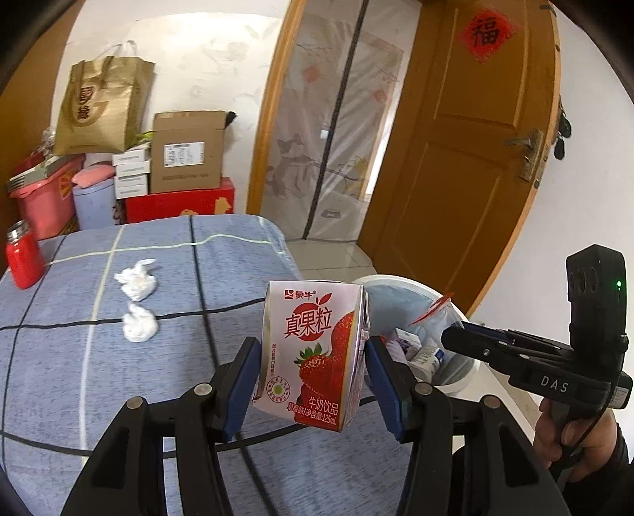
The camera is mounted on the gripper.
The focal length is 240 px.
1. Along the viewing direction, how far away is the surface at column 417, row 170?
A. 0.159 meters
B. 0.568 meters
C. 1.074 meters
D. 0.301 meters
C.
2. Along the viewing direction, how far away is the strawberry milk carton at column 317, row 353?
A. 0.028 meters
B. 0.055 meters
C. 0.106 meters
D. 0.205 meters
C.
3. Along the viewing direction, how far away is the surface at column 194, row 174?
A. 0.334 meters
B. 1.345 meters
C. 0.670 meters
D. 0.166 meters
C.
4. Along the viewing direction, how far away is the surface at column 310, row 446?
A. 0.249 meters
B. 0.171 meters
B.
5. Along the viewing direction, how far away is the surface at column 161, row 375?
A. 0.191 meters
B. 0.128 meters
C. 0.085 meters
A.
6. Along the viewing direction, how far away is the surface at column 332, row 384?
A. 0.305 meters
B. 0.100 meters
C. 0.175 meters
B.
